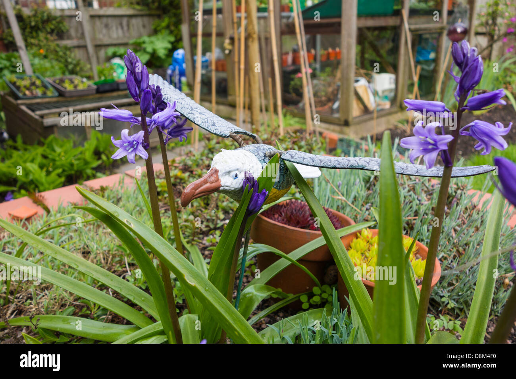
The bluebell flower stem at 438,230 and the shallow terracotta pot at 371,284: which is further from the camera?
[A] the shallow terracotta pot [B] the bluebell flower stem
A
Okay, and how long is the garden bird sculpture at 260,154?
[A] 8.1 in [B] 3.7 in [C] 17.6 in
C
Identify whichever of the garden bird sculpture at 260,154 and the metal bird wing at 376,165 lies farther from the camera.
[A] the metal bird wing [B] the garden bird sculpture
B
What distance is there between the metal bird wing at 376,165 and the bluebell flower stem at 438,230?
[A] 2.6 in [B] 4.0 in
B
